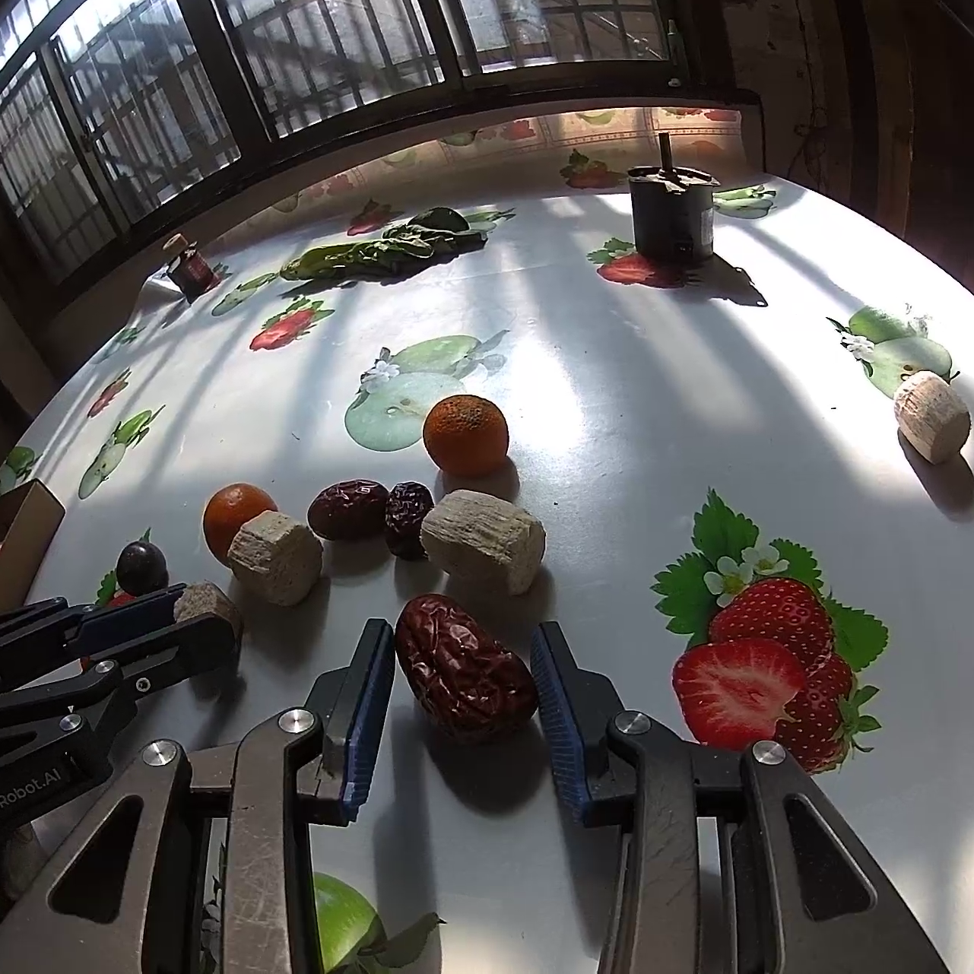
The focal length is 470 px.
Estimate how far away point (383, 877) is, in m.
0.096
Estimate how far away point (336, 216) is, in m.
0.517
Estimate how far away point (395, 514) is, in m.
0.153
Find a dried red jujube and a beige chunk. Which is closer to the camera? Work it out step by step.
Dried red jujube: pixel (467, 683), depth ≈ 10.1 cm
Beige chunk: pixel (484, 539), depth ≈ 13.0 cm
Compare the depths: 10.1 < 13.0
Answer: dried red jujube
